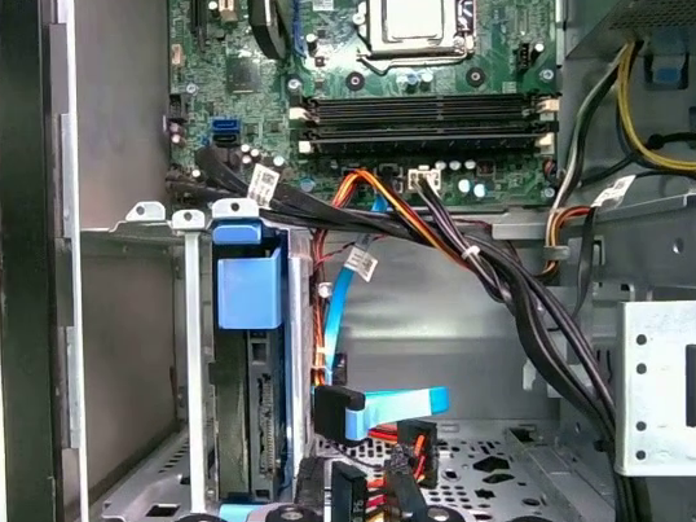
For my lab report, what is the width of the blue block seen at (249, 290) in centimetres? 2.3 cm
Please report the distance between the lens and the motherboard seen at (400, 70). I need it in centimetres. 32.0 cm
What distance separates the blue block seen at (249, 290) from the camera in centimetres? 18.9 cm
